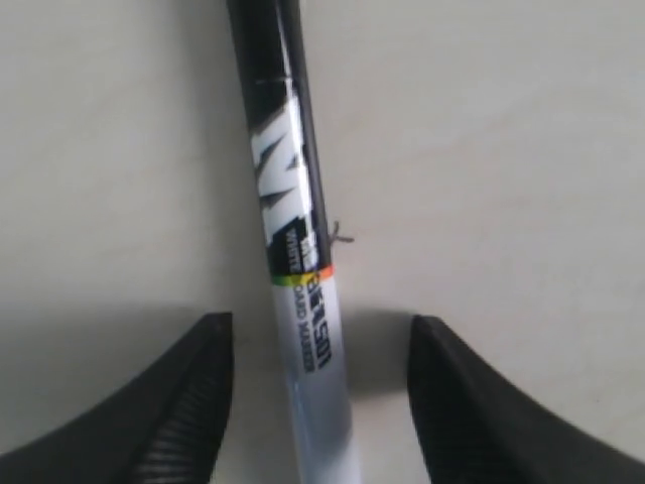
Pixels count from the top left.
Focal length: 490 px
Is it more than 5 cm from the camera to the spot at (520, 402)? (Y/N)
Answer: Y.
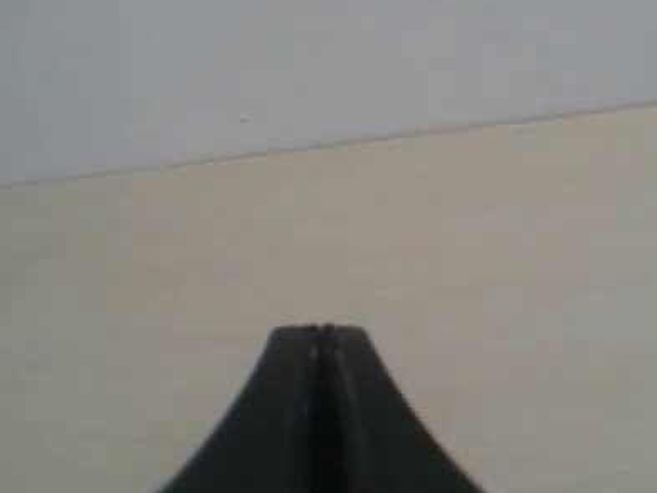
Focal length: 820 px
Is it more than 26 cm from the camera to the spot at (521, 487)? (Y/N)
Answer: Y.
